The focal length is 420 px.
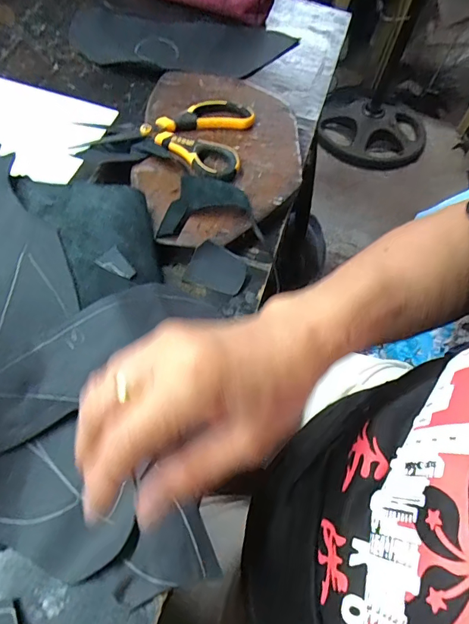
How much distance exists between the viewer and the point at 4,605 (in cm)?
25.4

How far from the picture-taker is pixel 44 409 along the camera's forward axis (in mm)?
294

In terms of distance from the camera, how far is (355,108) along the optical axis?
1606mm

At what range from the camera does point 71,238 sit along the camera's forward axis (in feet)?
1.140

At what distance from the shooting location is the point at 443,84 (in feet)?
5.454

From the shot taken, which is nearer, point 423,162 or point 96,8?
point 96,8

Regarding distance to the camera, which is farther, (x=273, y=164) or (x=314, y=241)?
(x=314, y=241)

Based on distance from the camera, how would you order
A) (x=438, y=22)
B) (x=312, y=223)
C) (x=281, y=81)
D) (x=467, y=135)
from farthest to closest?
(x=467, y=135)
(x=438, y=22)
(x=312, y=223)
(x=281, y=81)

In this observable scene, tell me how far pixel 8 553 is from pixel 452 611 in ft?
0.826

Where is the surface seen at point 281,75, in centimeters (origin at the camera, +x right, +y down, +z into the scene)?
(6.4, -32.7, 58.2)

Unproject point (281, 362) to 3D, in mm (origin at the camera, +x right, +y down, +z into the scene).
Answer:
(23, 25, 207)

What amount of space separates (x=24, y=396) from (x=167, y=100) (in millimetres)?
381

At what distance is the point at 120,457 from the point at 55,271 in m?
0.197

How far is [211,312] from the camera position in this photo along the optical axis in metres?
0.369

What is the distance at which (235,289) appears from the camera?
390 millimetres

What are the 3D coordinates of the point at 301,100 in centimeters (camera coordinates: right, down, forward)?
(8.6, -27.2, 54.3)

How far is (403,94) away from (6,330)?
1.877 m

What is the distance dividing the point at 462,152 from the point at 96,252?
66.38 inches

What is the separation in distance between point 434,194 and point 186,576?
5.373 feet

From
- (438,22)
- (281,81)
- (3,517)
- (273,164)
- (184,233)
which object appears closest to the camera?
(3,517)

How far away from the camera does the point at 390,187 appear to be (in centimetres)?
157.0

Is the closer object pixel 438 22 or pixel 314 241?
pixel 314 241

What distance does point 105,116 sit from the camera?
503mm
